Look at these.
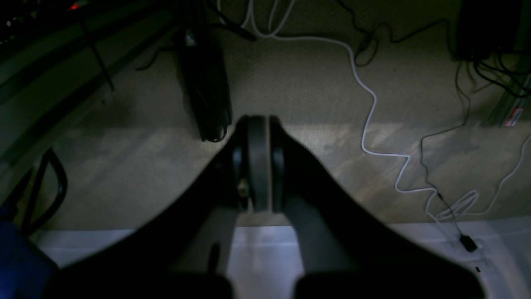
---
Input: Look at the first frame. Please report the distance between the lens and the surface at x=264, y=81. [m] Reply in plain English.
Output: Depth: 0.670 meters.
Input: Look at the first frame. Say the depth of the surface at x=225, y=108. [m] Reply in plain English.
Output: I'd estimate 0.695 meters.
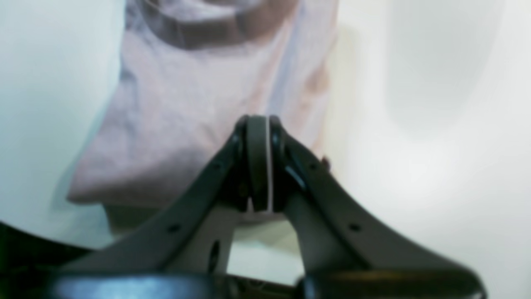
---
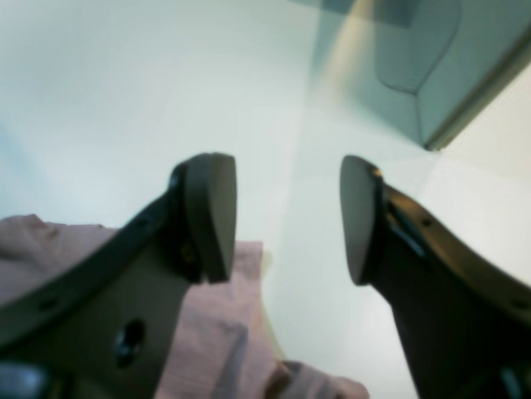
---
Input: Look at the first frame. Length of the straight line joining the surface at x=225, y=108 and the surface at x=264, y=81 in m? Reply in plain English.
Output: ~0.143 meters
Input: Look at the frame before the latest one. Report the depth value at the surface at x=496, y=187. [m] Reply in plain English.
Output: Maybe 0.192 meters.
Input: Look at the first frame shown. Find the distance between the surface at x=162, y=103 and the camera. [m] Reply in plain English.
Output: Looks like 0.703 meters.
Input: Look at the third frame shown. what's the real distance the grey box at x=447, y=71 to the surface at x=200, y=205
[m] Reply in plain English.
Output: Estimated: 0.370 meters.
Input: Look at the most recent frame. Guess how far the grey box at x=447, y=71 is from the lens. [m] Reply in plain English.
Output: 0.335 meters from the camera.
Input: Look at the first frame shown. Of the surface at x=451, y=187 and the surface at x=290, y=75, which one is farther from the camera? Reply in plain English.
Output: The more distant is the surface at x=451, y=187.
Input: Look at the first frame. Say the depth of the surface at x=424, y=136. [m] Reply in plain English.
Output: 0.846 meters or so.
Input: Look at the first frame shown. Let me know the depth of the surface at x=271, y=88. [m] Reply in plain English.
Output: Close to 0.684 meters.
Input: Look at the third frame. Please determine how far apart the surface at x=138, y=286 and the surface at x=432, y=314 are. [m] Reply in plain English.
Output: About 0.068 meters, straight-line.
